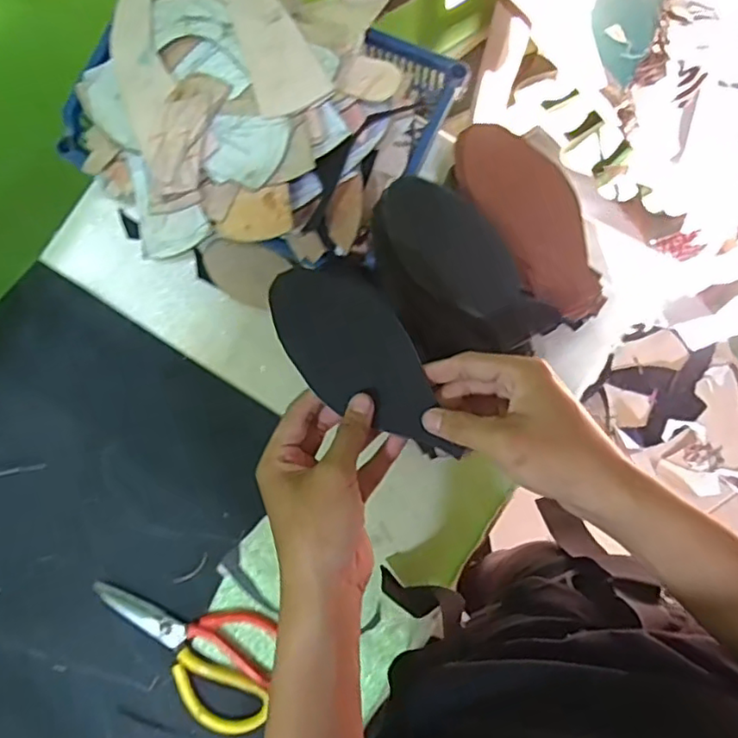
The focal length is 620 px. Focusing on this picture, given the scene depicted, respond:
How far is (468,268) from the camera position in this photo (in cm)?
52.0

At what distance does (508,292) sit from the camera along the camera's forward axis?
521 millimetres

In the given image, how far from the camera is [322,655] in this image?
34.3 centimetres

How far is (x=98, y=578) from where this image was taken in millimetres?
624

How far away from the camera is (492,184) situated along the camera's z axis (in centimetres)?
55.3

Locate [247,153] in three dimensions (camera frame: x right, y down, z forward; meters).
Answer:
(-0.111, -0.196, 0.559)

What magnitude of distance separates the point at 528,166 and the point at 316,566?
0.387m

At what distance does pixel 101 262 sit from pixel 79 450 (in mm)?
212

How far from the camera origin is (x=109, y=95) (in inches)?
23.71

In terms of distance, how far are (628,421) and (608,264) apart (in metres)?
0.770

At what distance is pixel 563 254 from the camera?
546 mm

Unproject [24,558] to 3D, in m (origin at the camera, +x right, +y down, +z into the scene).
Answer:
(-0.355, 0.195, 0.635)

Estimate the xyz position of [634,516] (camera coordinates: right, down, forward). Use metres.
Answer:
(0.151, 0.084, 0.351)

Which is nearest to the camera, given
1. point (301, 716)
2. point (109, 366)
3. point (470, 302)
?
point (301, 716)

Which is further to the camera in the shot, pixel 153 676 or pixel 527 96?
pixel 527 96

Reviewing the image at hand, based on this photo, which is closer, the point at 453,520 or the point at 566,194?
the point at 566,194

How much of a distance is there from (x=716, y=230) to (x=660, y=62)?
23.3 cm

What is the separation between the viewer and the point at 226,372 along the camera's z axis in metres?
0.676

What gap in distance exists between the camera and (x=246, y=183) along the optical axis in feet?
1.820

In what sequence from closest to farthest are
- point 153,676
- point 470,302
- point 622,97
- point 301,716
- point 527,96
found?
point 301,716 → point 470,302 → point 153,676 → point 622,97 → point 527,96

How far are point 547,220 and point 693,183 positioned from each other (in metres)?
0.395

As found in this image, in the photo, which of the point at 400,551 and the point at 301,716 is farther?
the point at 400,551

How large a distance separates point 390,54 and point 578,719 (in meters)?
0.649
